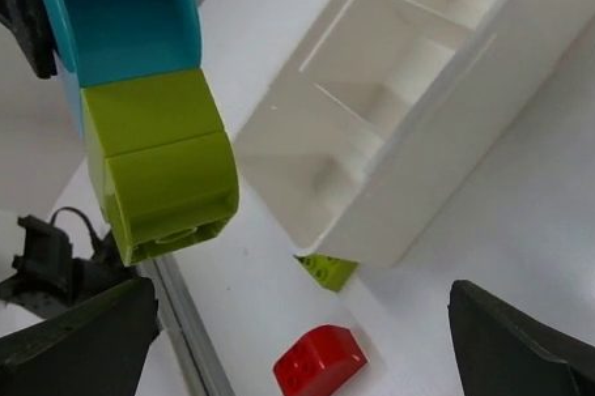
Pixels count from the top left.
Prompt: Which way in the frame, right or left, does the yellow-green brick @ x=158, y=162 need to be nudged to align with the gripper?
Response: right

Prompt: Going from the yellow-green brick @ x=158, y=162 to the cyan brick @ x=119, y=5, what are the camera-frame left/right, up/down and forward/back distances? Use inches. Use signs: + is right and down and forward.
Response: [-0.3, -1.5, -0.2]

